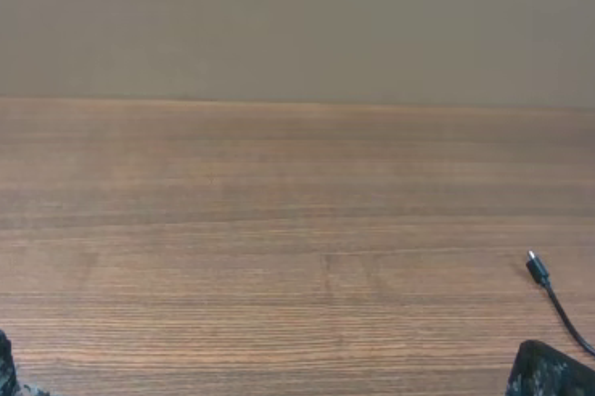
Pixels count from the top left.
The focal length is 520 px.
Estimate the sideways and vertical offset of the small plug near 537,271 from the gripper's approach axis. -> Right by 7.6 inches, down by 6.0 inches.
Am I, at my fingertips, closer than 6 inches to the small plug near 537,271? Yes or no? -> No.
